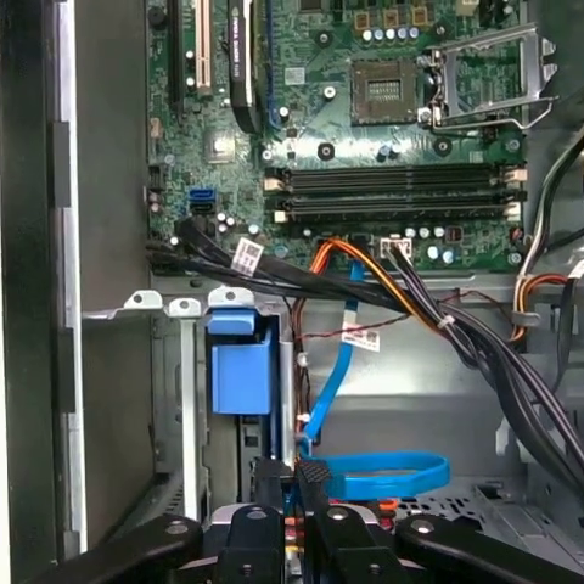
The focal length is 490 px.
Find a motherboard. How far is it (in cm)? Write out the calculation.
Position in the image: (302, 130)
Edge pixels: (149, 136), (522, 136)
Size in the image = 522 - 149 = 373 px
Real size: about 24.2 cm
Depth = focal length * real size / size in the image = 490 * 24.2 / 373 = 31.8 cm
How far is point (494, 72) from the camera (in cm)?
30.5
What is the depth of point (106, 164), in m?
0.23
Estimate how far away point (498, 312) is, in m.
0.31
